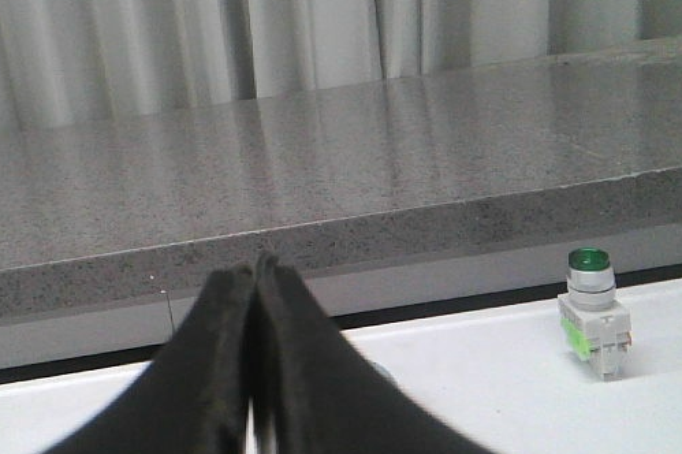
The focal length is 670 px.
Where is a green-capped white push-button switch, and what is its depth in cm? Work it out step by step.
Location: (593, 312)
Edges: (572, 252), (615, 377)
Size in the image = sqrt((615 - 572)^2 + (377 - 252)^2) = 132 px
True size ≈ 8.6 cm
Distance from the camera = focal length * true size / size in the image = 670 * 8.6 / 132 = 43.7 cm
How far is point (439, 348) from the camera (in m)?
0.508
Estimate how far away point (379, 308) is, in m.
0.549
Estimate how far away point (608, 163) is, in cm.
55.3
